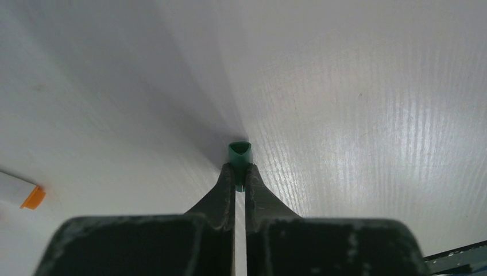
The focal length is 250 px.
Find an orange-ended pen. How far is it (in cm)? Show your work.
Pixel: (20, 192)
Endpoints: (13, 204), (24, 179)
Size in the image = √((24 - 13)² + (204 - 179)²) = 27 px
Physical size ≈ 1.4 cm
Depth = focal length × physical size / size in the image = 250 × 1.4 / 27 = 13.0 cm
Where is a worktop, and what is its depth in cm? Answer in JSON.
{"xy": [367, 115], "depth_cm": 14.0}
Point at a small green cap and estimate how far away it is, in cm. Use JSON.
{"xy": [239, 153], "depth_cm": 13.3}
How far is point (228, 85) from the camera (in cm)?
11.8
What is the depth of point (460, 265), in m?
0.28
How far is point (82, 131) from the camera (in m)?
0.12
